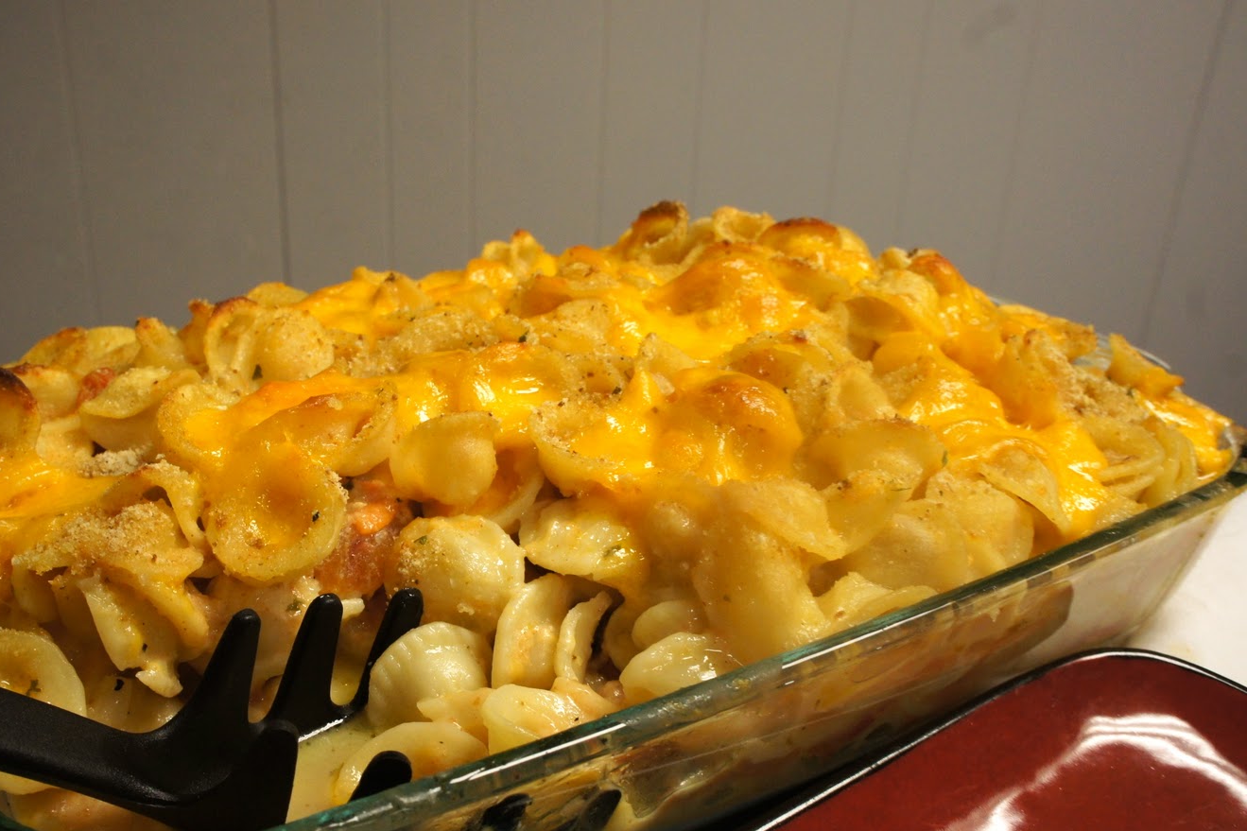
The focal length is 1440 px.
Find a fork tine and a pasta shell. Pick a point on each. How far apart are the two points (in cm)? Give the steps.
Fork tine: at (311, 670), depth ≈ 29.5 cm
Pasta shell: at (424, 671), depth ≈ 30.0 cm
Gap across the image ≈ 2.3 cm
Depth gap = 30.0 - 29.5 = 0.5 cm
Total distance = sqrt(gap across the image^2 + depth gap^2) = sqrt(2.3^2 + 0.5^2) = 2.4 cm
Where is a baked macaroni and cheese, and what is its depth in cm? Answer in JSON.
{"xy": [510, 484], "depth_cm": 33.3}
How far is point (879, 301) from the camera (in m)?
0.398
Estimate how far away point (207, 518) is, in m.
0.311
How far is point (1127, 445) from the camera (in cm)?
37.5
